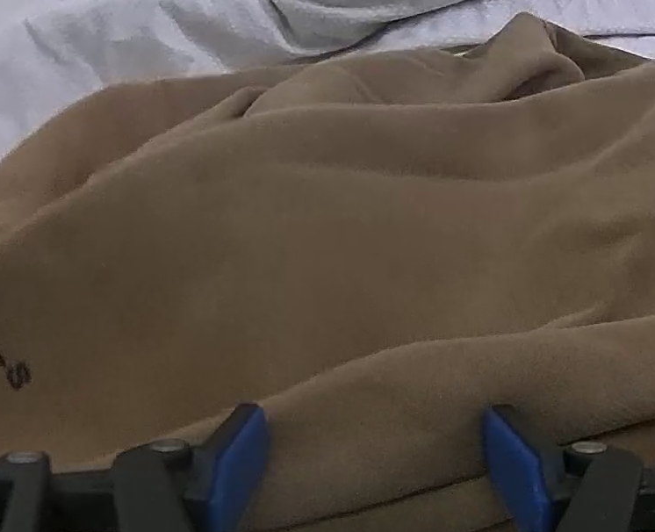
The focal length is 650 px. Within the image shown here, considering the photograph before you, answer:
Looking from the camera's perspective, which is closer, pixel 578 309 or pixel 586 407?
pixel 586 407

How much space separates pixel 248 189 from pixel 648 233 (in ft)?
0.479

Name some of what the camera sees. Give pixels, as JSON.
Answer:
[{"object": "sweatshirt", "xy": [362, 210]}]

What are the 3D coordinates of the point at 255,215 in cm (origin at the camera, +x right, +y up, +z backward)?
(-2.6, 1.8, -23.2)

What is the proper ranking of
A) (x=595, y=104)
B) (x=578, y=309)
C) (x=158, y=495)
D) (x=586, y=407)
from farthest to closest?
(x=595, y=104)
(x=578, y=309)
(x=586, y=407)
(x=158, y=495)

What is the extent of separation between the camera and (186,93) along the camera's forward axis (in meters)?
0.412

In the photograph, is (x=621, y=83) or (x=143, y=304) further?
(x=621, y=83)

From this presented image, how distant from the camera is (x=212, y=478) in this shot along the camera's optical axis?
9.6cm

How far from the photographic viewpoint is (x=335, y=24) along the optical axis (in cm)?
56.3

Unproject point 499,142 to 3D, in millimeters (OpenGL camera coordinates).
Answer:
(75, 54, -276)

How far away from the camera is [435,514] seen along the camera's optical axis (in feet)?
0.455

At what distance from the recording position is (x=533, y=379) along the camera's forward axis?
0.139m

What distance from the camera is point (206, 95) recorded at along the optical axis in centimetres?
41.0

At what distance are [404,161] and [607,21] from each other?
15.47 inches

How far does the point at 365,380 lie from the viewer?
0.145 m

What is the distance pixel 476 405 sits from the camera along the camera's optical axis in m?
0.137

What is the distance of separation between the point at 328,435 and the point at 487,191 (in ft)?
0.474

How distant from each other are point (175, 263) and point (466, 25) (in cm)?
41.4
